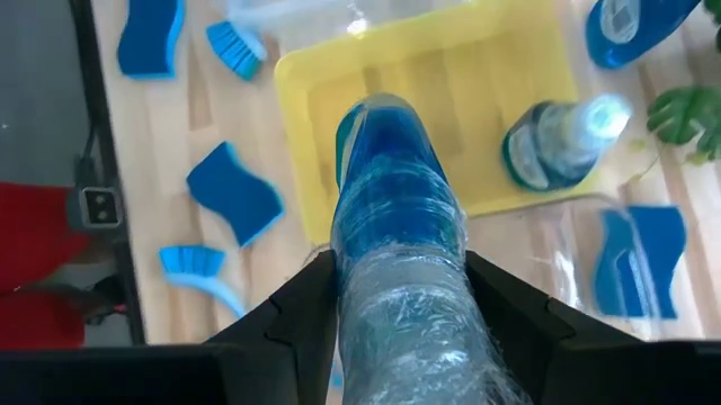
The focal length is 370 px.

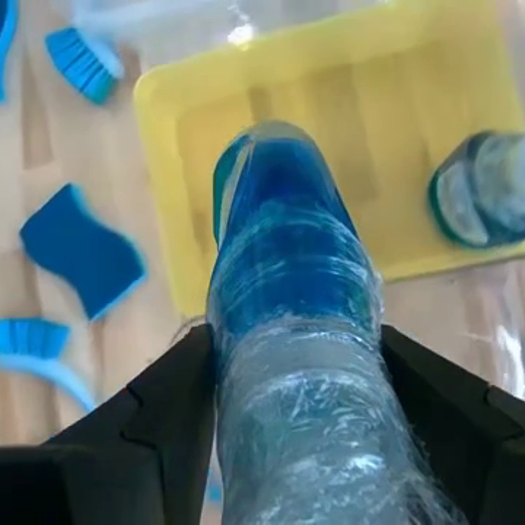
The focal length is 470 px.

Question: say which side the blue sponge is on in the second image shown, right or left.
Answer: Left.

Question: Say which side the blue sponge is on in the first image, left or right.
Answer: Left.

